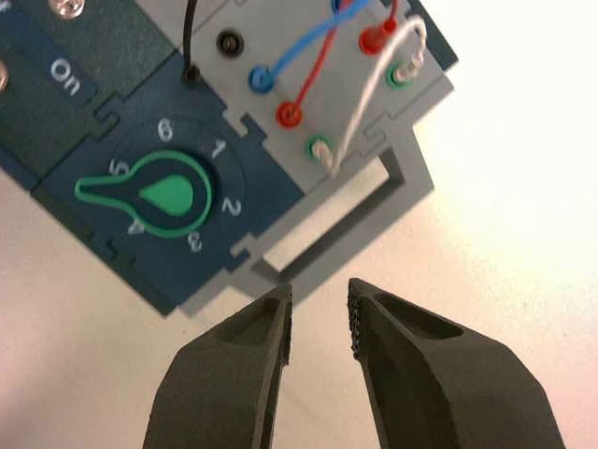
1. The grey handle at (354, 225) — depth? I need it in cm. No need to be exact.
The estimated depth of the grey handle at (354, 225) from the camera is 23 centimeters.
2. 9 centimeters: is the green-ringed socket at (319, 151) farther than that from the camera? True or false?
True.
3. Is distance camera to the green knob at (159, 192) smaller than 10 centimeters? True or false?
False.
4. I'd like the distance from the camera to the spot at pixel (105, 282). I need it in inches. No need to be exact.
The z-distance from the camera to the spot at pixel (105, 282) is 12 inches.
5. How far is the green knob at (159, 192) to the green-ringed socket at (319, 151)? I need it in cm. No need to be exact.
Measured point to point, the green knob at (159, 192) and the green-ringed socket at (319, 151) are 9 centimeters apart.
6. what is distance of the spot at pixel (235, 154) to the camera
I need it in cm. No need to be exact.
The spot at pixel (235, 154) has a depth from the camera of 21 centimeters.
